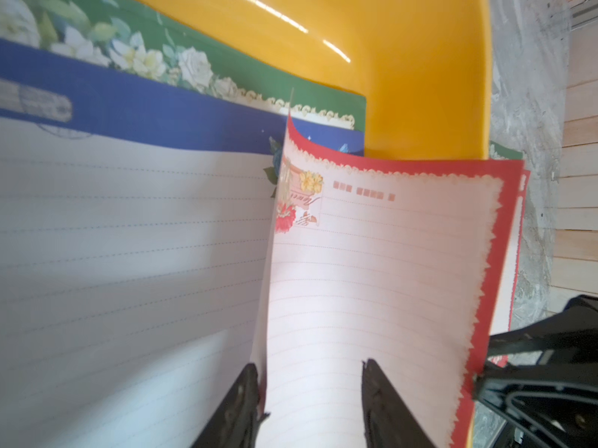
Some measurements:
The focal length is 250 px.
* **the blue-bordered sheet @ x=114, y=232 camera depth:** 9 centimeters.
* **camera-to-spot at pixel x=95, y=386 distance:** 9 centimeters.
* **the green-bordered sheet @ x=191, y=50 compared to the red-bordered sheet @ x=366, y=271, nearer:** The green-bordered sheet.
* **camera range gap the spot at pixel x=293, y=394 over the spot at pixel x=243, y=31:** 3 centimeters.
